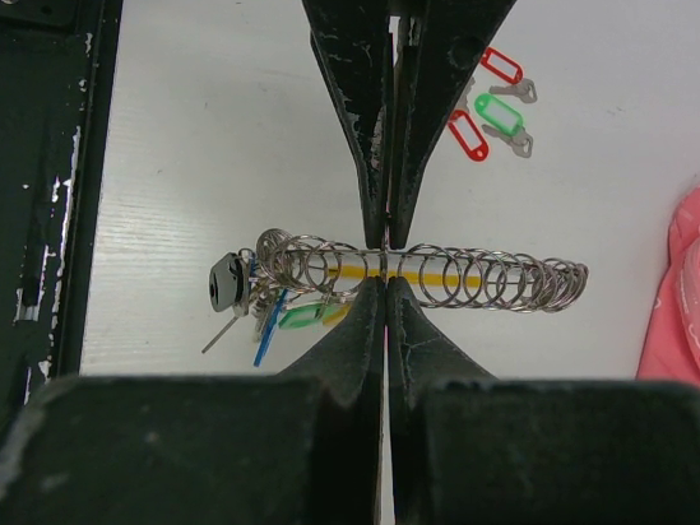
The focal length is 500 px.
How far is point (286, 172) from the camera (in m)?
0.36
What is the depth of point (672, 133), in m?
0.53
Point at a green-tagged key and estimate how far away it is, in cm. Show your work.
Location: (491, 107)
Endpoints: (477, 97), (520, 131)
Apparent span = √((520 − 477)² + (131 − 97)²) = 55 px
Physical span ≈ 5.0 cm
Depth = focal length × physical span / apparent span = 500 × 5.0 / 55 = 45.5 cm
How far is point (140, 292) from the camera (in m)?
0.30
